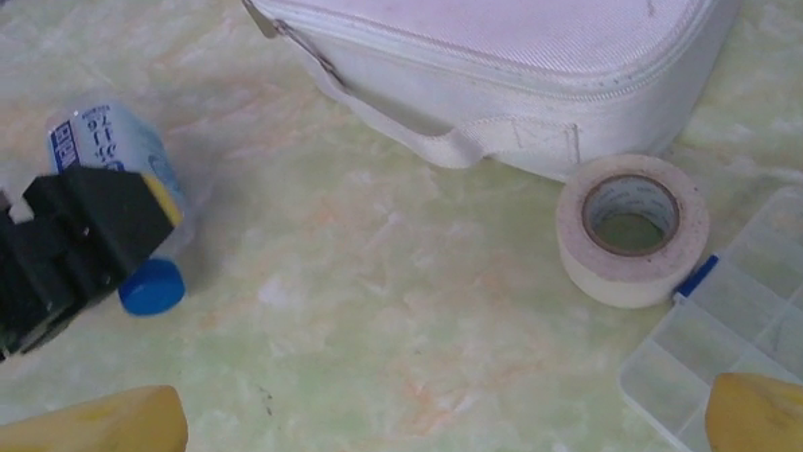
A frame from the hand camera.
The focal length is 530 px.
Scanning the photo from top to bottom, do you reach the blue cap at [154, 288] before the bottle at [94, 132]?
No

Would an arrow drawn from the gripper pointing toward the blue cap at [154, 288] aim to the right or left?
Left

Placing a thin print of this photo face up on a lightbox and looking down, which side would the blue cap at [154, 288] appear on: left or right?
Left

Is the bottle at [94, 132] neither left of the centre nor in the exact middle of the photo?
No

